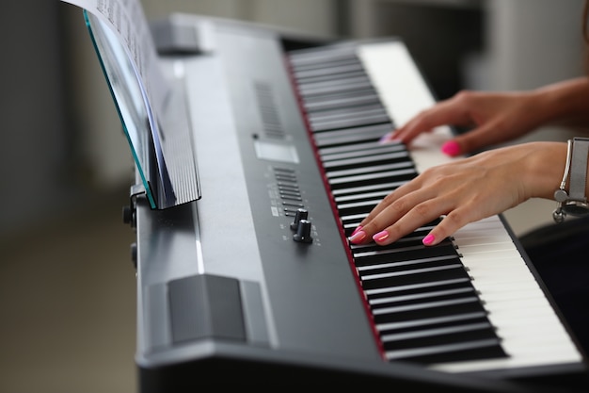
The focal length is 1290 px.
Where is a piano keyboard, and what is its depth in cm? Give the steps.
Location: (407, 274)
Edge pixels: (317, 51), (501, 368)
Apparent size = √((501 − 317)² + (368 − 51)²) = 367 px
Real size ≈ 68.0 cm
Distance from the camera = focal length × real size / apparent size = 1290 × 68.0 / 367 = 239.0 cm
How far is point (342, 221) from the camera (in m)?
2.538
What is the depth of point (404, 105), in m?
3.151
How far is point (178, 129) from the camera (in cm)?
279.1
